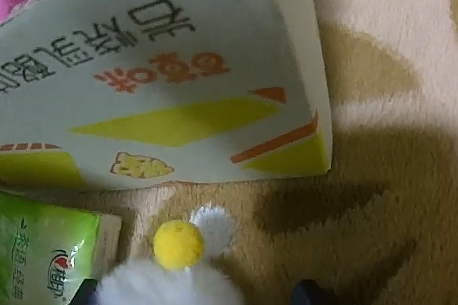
Input: Depth from the camera, the yellow pompom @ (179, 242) as reference: is the cardboard box @ (169, 58) farther or closer?
Output: closer
Input: Hey, can you tell me if the yellow pompom is narrower than 4 cm?
Output: Yes.
